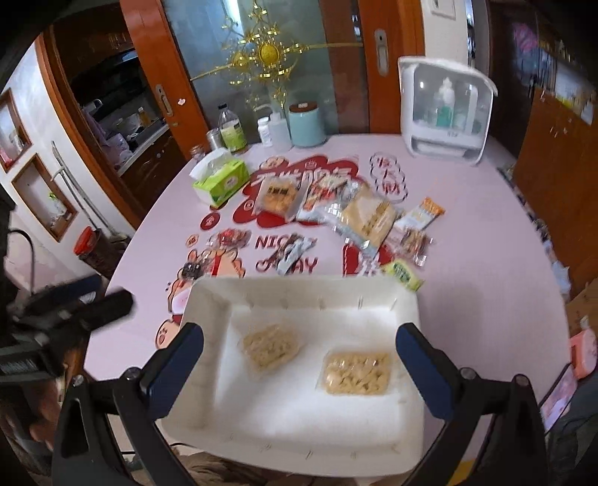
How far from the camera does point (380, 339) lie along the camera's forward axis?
30.9 centimetres

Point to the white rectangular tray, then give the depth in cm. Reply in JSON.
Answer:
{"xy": [209, 299], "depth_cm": 35.3}

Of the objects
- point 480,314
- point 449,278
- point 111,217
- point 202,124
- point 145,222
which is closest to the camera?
point 480,314

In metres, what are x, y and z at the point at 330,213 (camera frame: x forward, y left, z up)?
(0.412, -0.056, 0.080)

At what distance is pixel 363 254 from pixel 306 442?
1.070 ft

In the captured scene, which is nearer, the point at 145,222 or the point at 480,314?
the point at 480,314

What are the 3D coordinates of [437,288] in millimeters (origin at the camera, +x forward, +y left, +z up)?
(336, -233, -54)

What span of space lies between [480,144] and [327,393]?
709mm

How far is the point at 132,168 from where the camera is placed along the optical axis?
1158 mm

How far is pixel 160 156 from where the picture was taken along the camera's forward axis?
55.36 inches

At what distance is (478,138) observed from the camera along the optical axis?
421 mm

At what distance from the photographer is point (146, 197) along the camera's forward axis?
1315 millimetres

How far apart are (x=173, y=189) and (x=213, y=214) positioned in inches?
11.86

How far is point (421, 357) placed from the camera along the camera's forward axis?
82 millimetres

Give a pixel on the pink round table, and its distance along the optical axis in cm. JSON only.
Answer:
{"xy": [486, 269], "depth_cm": 33.0}

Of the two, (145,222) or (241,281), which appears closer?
(241,281)

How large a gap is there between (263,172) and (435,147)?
0.508m

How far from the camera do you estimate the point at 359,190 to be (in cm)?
41.9

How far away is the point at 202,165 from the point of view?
517 millimetres
